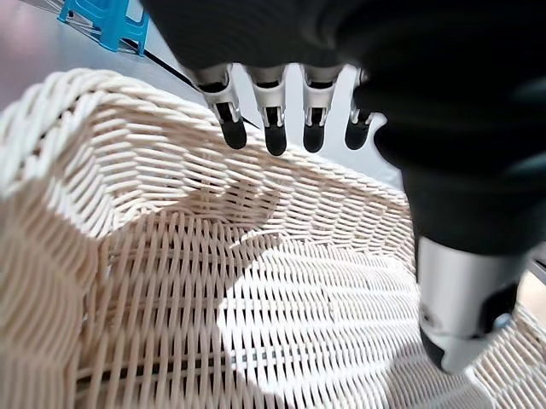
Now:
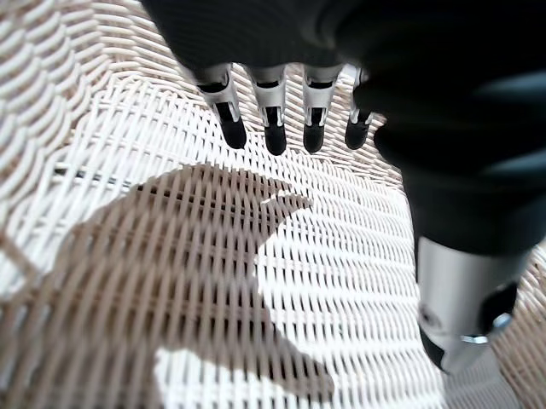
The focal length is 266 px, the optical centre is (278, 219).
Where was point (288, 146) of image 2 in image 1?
[295, 239]
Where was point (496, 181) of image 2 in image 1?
on the gripper
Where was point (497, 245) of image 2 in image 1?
on the gripper
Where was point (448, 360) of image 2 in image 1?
on the gripper
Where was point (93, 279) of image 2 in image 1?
out of view
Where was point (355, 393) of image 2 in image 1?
out of view
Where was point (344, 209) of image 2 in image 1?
[359, 301]
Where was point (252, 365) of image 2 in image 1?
out of view
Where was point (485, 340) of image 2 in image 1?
on the gripper
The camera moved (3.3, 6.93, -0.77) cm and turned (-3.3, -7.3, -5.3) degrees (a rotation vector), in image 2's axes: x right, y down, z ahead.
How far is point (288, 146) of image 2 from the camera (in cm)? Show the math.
In image 1: (295, 239)
Lens distortion: small
With the camera's turn undone = (295, 239) rotated by (3.3, 7.3, 5.3) degrees = (328, 227)
Shift in y = 227 − 146 = 81 px
Pixels from centre = 227 − 219 = 8 px
Depth = (focal length × move down − pixels from centre × move ahead) / shift = (266 × 6.93 − 8 × (-0.77)) / 81 = (1843.38 − (-6.16)) / 81 = 1849.54 / 81 = 22.8 cm
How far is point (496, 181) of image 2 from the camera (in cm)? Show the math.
In image 1: it moves with the camera, so can't triangulate
Depth ≈ 4.5 cm
